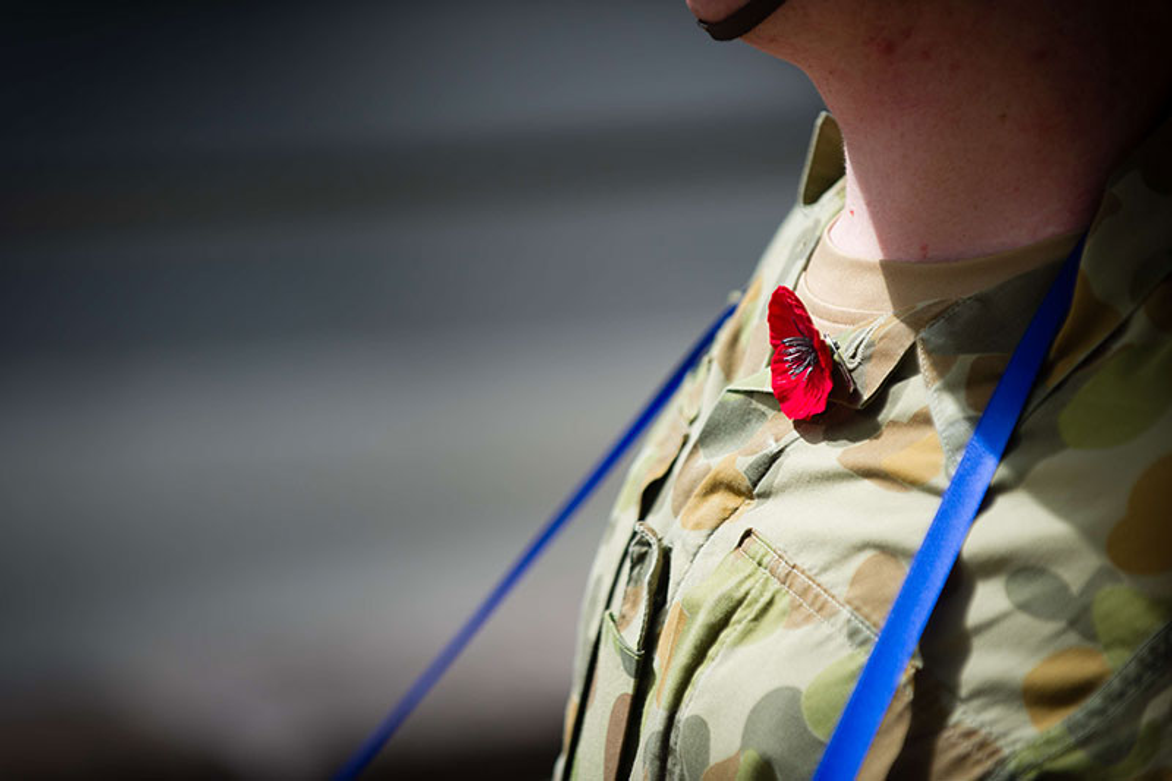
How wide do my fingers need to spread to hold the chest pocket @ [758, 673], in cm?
11.3 cm

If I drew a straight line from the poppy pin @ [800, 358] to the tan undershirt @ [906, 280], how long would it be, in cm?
5.9 cm

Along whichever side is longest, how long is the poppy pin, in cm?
6.2 cm

